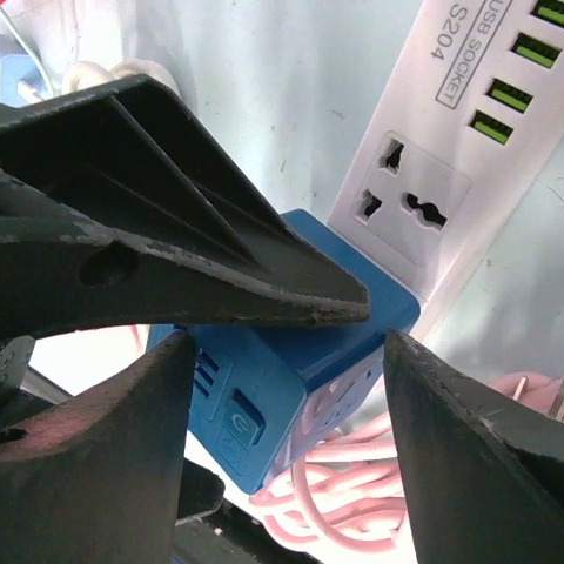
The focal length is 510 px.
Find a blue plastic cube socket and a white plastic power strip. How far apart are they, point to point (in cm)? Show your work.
Blue plastic cube socket: at (286, 378), depth ≈ 12.8 cm
White plastic power strip: at (504, 59), depth ≈ 13.8 cm
Offset across the image ≈ 10.5 cm
Depth offset = 13.8 − 12.8 = 1.0 cm
Total distance = √(offset across the image² + depth offset²) = √(10.5² + 1.0²) = 10.5 cm
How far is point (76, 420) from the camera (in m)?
0.082
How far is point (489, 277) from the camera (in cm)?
18.6
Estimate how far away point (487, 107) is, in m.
0.143
